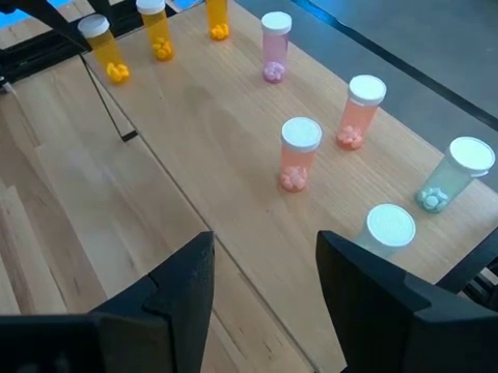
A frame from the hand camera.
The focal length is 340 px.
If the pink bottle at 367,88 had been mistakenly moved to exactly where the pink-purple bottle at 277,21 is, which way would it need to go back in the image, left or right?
right

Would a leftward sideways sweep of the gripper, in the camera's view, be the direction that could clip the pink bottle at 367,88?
no

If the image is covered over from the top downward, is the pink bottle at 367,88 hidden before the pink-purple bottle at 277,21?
no

